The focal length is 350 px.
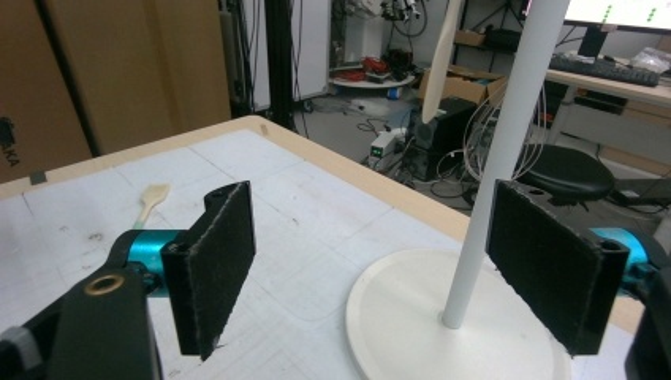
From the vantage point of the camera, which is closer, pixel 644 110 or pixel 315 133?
pixel 644 110

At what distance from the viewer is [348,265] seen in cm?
40.9

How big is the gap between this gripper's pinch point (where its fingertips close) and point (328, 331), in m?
0.26

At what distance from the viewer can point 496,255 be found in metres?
0.10

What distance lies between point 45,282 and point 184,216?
0.16 metres

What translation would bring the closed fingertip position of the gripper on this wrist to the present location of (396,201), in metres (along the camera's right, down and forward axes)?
(0.085, 0.014, 0.427)

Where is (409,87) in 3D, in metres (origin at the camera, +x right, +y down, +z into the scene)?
(0.664, -0.920, 3.129)

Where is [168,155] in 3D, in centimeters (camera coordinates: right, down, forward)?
(-30.4, -6.0, 62.2)

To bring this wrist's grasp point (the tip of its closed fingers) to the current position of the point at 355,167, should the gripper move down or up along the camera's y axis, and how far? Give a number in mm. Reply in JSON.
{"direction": "up", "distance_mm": 47}

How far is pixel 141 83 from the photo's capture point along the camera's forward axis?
173.8cm

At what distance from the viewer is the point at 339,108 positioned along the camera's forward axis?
107.61 inches

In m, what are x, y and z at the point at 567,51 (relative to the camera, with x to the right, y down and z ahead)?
(1.067, -0.634, 1.573)

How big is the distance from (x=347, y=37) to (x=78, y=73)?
2172mm

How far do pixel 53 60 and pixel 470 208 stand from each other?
2.02m

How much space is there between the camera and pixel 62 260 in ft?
1.30

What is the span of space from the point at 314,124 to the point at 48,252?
2.12 meters

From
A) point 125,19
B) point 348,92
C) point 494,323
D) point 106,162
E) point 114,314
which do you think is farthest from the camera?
point 348,92

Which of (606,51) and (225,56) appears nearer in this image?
(606,51)

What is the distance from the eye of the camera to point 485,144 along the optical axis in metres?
1.67

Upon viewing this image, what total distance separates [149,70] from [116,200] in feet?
4.98

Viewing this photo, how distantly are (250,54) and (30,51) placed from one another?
96.9 centimetres

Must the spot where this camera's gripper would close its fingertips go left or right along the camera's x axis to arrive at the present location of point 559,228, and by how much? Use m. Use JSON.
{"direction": "right", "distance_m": 0.039}

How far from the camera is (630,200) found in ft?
5.44

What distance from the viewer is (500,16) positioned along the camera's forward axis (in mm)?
2797

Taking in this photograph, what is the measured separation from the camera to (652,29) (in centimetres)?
125.3

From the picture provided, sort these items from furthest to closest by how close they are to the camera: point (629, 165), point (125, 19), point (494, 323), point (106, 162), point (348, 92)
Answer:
point (348, 92) > point (629, 165) > point (125, 19) > point (106, 162) > point (494, 323)
